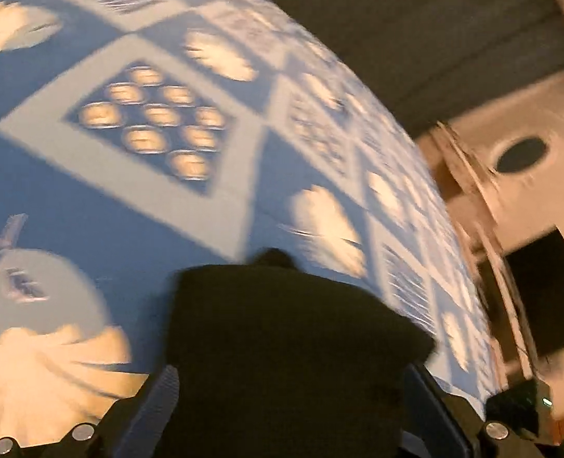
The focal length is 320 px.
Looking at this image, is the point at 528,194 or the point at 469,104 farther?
the point at 469,104

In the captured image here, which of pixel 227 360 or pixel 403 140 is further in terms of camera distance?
pixel 403 140

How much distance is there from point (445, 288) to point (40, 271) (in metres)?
0.783

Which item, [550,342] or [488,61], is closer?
[550,342]

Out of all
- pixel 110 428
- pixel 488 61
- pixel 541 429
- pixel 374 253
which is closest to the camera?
pixel 110 428

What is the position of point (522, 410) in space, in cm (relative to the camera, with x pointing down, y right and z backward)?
(16.5, 23.8, -20.8)

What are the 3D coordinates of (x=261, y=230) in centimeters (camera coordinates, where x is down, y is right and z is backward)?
(0.1, -1.9, -29.7)

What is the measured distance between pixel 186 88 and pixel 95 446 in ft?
1.185

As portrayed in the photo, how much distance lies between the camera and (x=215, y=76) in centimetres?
40.1

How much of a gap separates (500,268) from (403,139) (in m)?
1.285

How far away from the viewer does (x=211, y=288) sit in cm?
19.9

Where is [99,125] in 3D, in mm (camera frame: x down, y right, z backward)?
(-90, -147, -222)

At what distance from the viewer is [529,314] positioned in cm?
152.5

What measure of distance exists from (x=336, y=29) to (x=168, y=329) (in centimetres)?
295.5

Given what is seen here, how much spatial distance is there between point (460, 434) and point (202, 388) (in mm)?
140

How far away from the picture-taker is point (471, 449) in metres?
0.057

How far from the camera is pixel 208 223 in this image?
253mm

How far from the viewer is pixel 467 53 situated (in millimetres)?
2379

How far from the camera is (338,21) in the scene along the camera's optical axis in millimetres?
2360

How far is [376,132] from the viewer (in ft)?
3.203

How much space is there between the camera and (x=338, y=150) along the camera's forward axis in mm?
591

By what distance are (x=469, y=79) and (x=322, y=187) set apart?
3.164 meters

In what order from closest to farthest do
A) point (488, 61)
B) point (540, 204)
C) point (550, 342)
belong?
point (550, 342) → point (540, 204) → point (488, 61)
